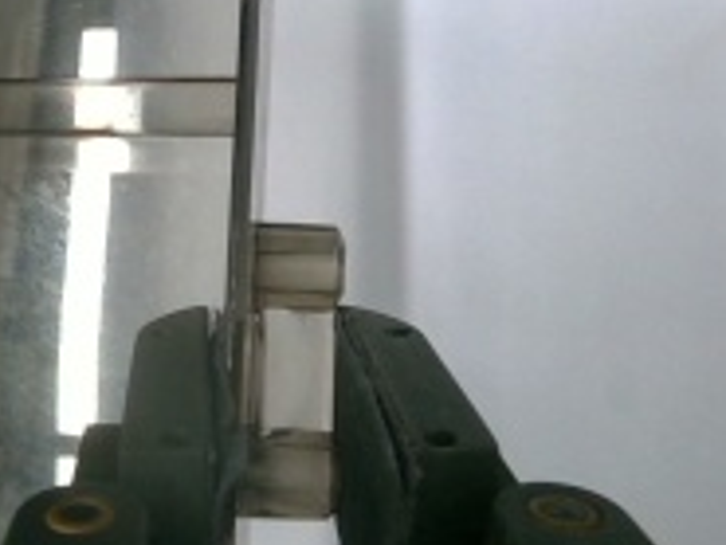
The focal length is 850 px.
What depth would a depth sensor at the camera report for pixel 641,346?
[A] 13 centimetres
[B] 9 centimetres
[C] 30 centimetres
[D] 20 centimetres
D
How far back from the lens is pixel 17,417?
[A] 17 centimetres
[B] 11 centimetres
A
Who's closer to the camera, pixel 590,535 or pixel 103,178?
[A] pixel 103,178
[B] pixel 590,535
B
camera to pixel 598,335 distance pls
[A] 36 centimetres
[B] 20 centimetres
B
